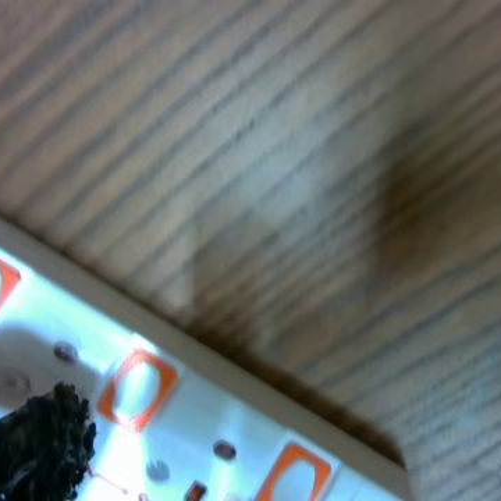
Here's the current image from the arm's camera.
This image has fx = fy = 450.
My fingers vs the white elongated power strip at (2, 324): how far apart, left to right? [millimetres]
89 mm left, approximately.
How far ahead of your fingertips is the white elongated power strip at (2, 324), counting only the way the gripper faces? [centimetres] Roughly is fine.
Around 3 cm to go.
